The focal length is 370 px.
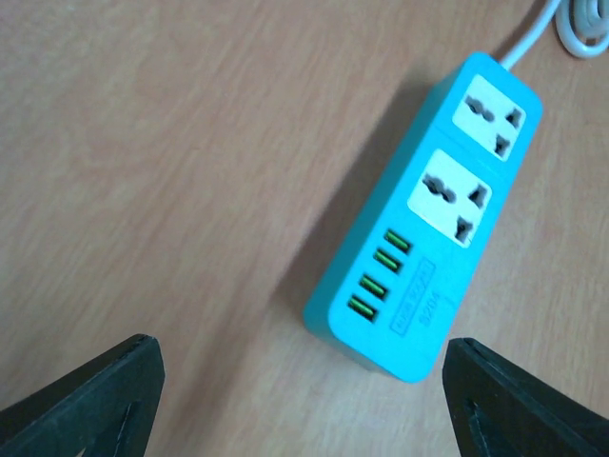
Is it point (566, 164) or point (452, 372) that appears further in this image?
point (566, 164)

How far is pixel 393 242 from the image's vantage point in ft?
0.499

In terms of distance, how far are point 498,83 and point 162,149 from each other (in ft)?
0.536

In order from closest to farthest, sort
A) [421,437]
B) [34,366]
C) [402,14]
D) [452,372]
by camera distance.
[452,372] → [34,366] → [421,437] → [402,14]

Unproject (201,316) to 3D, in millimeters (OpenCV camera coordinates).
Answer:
(-42, 38, 154)

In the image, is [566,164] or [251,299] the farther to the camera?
[566,164]

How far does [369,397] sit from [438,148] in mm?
116

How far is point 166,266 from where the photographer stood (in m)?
0.155

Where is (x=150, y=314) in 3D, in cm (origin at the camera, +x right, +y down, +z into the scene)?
(-6.1, 3.6, 14.9)

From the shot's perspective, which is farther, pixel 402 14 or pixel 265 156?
pixel 402 14

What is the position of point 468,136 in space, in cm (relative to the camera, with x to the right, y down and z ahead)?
(7.7, -4.1, 17.1)

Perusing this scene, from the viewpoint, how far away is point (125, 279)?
14.9cm

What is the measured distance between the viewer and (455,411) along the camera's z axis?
8.7 centimetres

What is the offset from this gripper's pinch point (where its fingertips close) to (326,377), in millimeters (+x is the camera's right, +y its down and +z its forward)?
(10, 33, 68)

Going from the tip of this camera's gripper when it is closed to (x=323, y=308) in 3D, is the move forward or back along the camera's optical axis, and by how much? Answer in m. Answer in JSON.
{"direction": "forward", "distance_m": 0.049}

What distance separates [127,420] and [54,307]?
8.2cm

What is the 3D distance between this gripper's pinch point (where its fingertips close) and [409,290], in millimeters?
68

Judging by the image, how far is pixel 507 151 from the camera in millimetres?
176

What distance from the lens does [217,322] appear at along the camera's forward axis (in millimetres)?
156

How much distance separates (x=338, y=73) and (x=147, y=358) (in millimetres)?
165

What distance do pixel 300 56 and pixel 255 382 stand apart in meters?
0.158

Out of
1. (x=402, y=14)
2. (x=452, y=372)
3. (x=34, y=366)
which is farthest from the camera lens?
(x=402, y=14)

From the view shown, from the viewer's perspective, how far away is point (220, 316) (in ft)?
0.513

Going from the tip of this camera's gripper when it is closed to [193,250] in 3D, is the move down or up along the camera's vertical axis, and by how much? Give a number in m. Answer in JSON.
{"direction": "up", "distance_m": 0.023}

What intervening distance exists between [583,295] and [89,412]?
24.6cm

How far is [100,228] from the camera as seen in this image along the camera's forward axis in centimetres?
15.1

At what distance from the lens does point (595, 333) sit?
0.207 meters
